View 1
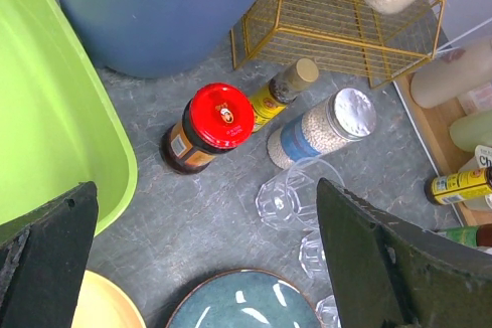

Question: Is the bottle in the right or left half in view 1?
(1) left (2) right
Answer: (2)

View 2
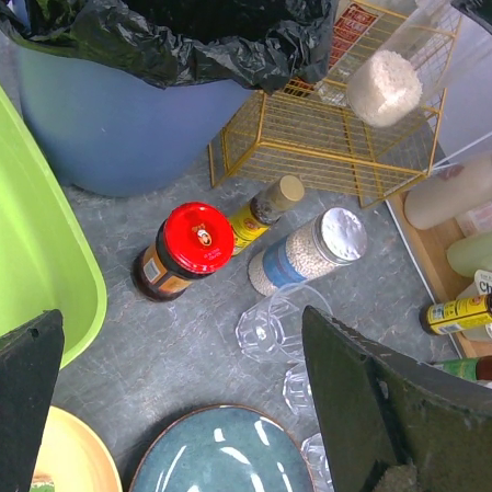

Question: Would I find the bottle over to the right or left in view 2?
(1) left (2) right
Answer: (2)

